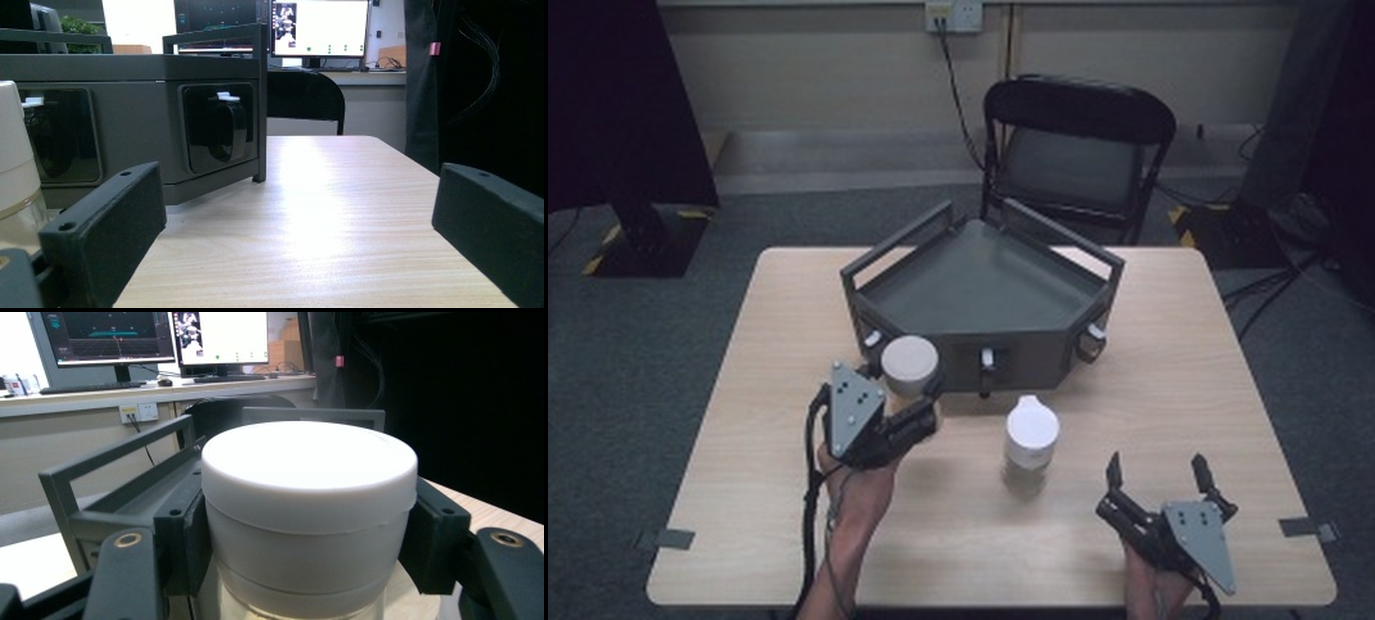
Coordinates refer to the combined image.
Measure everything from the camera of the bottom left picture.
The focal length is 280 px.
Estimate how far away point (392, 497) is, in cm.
6.4
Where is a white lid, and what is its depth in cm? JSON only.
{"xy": [307, 463], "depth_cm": 7.1}
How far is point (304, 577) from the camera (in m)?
0.066
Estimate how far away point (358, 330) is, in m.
1.498
